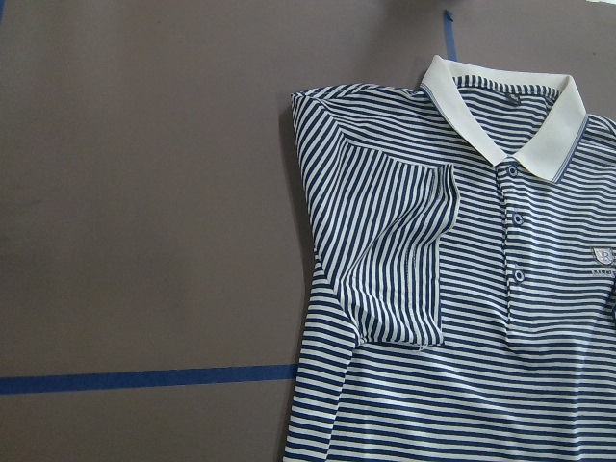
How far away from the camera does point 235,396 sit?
30.0 centimetres

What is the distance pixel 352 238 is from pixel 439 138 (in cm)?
14.1

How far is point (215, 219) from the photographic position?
1.100 feet

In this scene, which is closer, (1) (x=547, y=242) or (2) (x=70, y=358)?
(2) (x=70, y=358)

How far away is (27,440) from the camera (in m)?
0.265

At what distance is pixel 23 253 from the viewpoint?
297 mm

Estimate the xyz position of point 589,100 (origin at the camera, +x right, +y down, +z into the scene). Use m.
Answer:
(0.300, -0.142, 0.477)

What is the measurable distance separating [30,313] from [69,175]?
9.9 centimetres

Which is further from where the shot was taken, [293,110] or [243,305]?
[293,110]

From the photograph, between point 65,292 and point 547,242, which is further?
point 547,242

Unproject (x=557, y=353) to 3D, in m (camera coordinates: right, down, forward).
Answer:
(0.199, 0.096, 0.356)

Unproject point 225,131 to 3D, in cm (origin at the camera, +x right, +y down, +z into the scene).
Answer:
(-6.7, -8.2, 36.0)

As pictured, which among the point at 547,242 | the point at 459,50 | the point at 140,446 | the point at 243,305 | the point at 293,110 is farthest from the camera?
the point at 459,50

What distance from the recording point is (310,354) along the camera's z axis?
314mm

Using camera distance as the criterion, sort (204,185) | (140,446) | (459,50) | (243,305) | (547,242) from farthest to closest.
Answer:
(459,50)
(547,242)
(204,185)
(243,305)
(140,446)

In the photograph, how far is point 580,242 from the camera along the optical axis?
0.406 m

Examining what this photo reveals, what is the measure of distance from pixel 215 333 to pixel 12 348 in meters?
0.125

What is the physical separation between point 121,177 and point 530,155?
358 millimetres

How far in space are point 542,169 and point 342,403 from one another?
282 mm

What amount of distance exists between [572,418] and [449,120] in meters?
0.261

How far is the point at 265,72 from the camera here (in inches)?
15.23

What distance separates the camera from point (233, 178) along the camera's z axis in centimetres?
34.9

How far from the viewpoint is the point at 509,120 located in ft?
1.418
